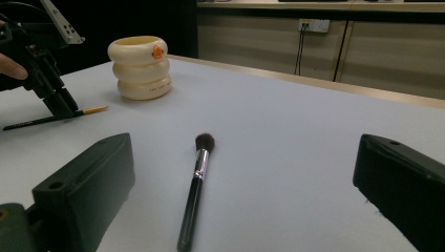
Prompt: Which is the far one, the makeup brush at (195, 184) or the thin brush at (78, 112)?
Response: The thin brush, by depth.

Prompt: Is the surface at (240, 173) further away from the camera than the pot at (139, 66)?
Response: no

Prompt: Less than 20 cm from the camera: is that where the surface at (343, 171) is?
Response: no

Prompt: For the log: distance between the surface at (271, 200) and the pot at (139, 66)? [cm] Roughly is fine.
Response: Straight line: 30 cm.

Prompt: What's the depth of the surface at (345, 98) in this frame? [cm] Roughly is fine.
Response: Roughly 40 cm from the viewpoint.

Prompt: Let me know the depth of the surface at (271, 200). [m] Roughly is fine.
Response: Approximately 0.22 m.

